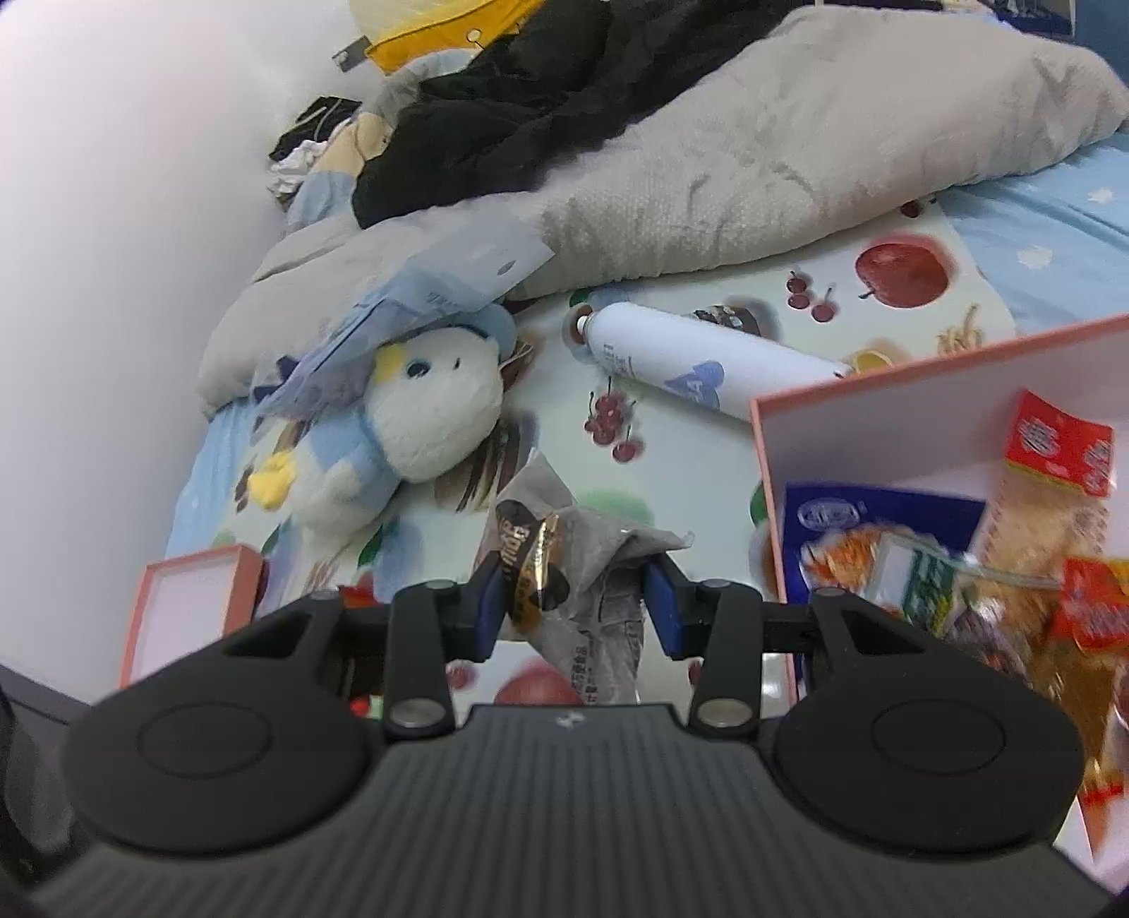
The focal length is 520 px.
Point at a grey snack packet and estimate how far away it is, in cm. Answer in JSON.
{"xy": [570, 562], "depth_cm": 12.5}
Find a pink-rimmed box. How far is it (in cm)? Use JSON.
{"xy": [926, 425], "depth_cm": 23.2}
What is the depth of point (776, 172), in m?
0.40
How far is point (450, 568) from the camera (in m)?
0.39
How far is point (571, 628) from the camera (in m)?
0.12
